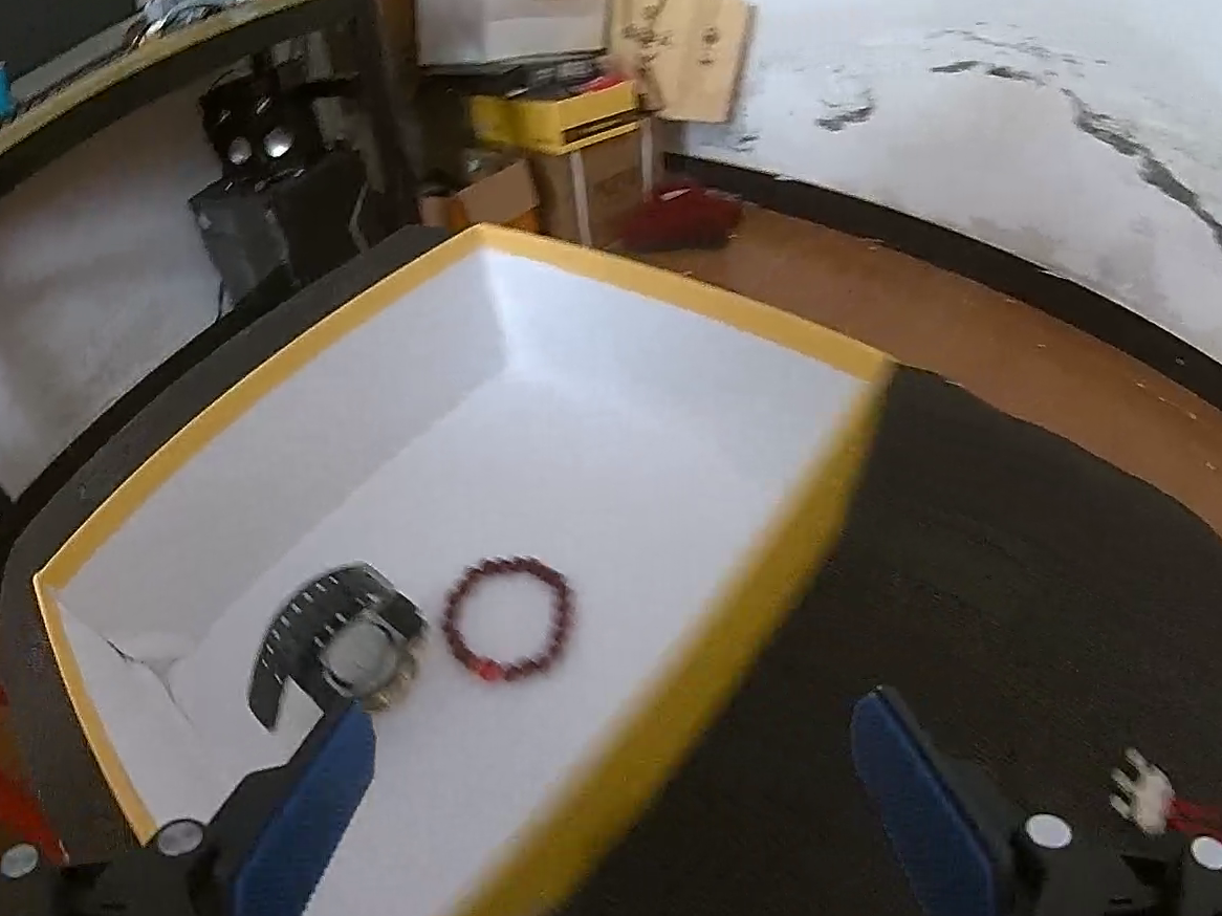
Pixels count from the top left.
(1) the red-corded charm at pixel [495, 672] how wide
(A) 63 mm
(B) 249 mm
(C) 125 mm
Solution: (A)
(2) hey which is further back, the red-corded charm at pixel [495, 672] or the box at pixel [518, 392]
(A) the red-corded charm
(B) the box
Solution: (B)
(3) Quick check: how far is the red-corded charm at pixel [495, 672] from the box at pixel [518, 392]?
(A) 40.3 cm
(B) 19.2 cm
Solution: (B)
